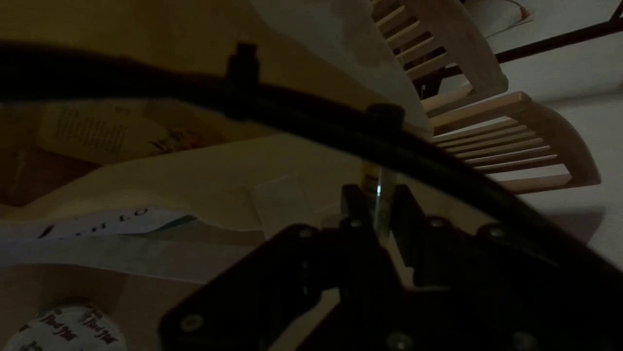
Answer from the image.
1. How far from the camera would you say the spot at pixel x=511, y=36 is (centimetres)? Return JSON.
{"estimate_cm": 163.9}
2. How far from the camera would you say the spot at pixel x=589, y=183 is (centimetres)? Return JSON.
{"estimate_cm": 105.5}
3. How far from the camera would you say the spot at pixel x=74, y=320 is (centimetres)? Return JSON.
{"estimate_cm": 33.2}
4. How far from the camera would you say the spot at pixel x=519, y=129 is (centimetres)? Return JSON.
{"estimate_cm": 91.6}
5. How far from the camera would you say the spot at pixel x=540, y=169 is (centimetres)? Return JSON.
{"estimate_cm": 113.5}
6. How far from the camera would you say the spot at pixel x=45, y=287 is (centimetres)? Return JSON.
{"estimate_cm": 39.0}
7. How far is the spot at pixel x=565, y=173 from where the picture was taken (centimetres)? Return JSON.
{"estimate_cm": 107.9}
